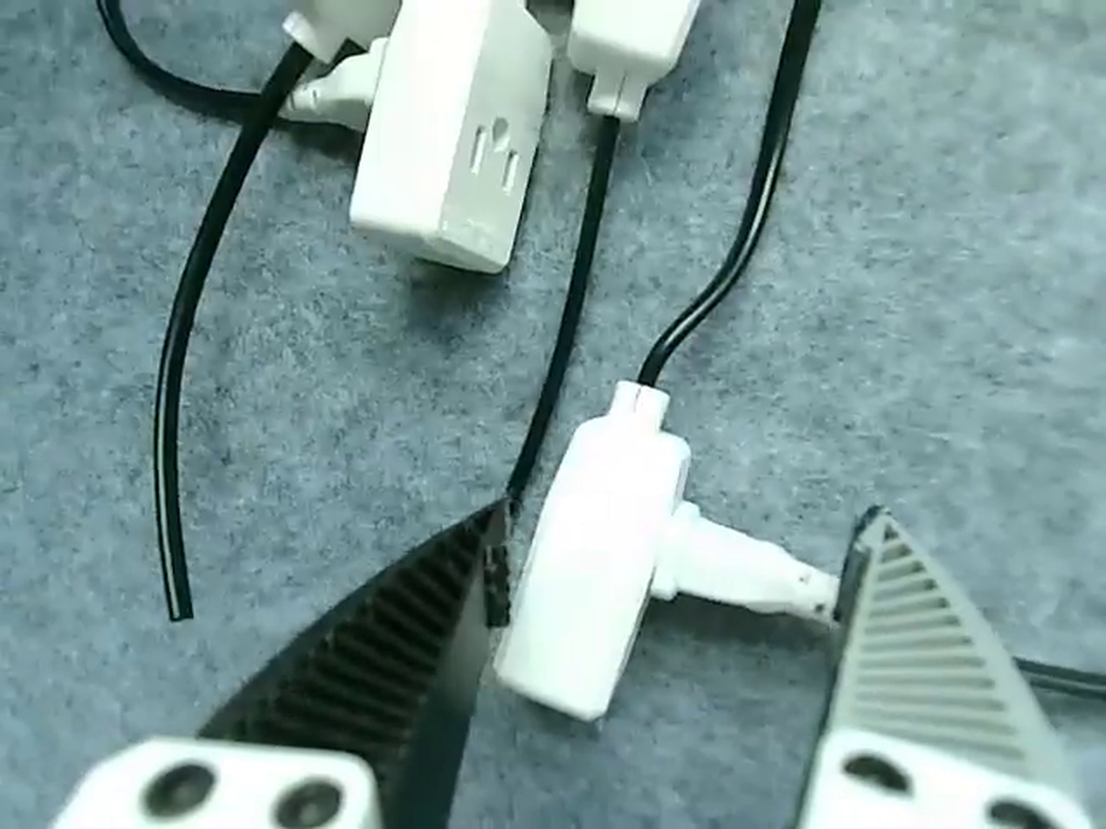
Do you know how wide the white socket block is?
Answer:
about 0.8 in
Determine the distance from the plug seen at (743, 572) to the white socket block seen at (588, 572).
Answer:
about 1.0 in
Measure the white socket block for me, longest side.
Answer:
about 2.2 in
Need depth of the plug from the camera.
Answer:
about 5.1 in
